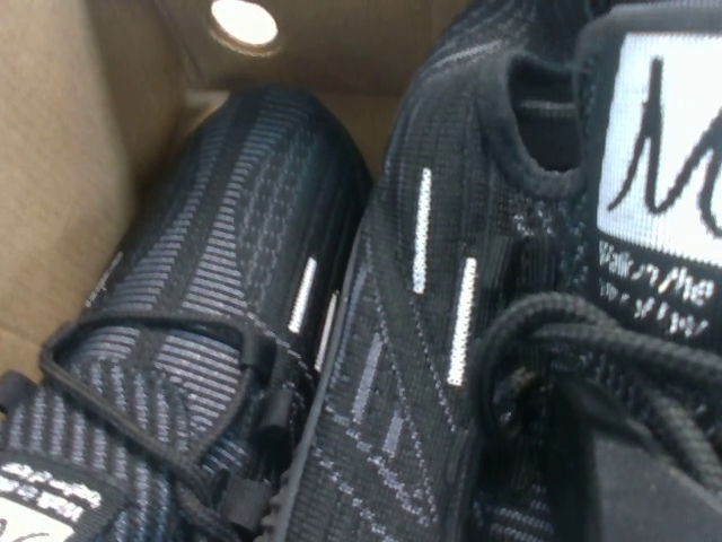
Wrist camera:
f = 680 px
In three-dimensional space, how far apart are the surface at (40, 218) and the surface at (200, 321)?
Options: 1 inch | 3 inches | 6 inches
3 inches
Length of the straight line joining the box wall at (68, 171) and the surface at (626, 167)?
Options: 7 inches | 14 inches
7 inches
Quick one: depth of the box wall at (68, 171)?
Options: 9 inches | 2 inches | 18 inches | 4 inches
9 inches
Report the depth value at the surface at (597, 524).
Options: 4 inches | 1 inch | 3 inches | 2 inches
3 inches
